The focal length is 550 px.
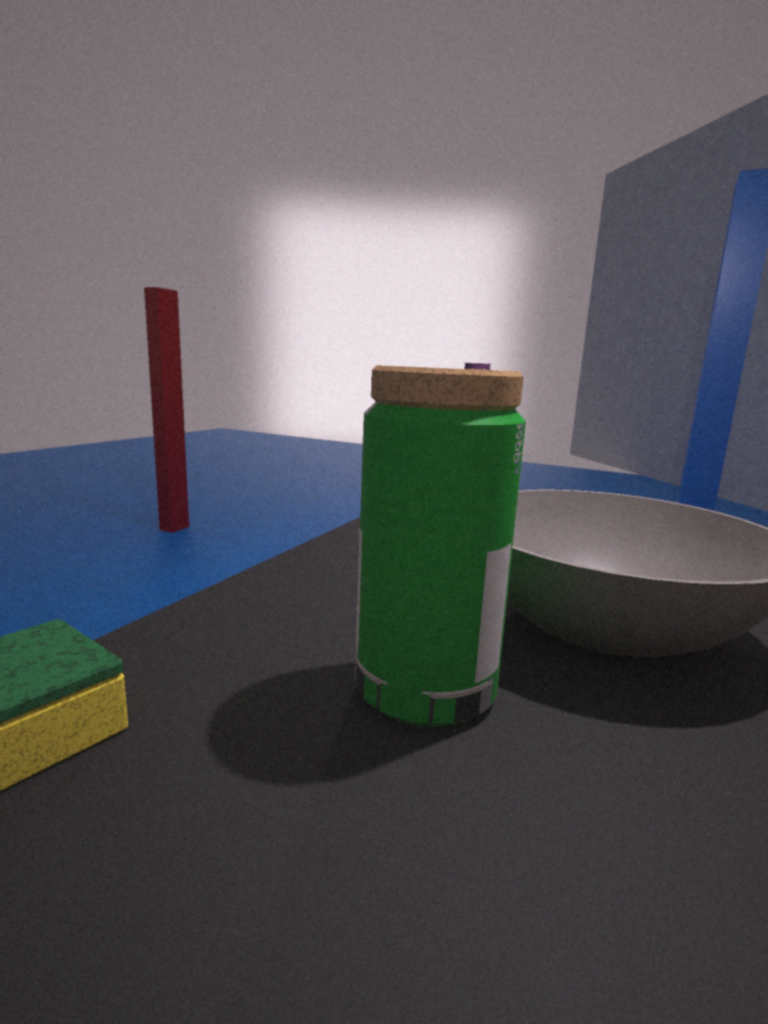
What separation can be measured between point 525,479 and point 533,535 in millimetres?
3879

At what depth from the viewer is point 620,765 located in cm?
22.7

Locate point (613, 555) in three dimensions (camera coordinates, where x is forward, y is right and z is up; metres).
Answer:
(0.413, 0.171, -0.032)

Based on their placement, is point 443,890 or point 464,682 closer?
point 443,890

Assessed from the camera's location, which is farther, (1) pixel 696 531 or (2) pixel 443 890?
(1) pixel 696 531

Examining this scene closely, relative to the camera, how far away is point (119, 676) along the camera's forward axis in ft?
0.746

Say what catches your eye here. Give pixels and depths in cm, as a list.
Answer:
- jar (436, 539): 21.7 cm

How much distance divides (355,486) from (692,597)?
3450mm

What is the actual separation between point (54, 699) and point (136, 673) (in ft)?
0.233

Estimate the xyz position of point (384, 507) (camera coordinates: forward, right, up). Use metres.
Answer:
(0.224, 0.000, 0.002)

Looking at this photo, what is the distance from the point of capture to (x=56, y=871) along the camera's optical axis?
6.69 inches

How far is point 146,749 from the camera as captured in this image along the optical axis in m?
0.224

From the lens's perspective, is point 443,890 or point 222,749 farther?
point 222,749

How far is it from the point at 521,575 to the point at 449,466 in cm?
10.3

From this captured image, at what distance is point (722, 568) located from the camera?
36.2 cm

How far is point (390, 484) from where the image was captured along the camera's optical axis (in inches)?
8.66

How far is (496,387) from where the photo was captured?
0.687ft

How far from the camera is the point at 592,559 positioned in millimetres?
415
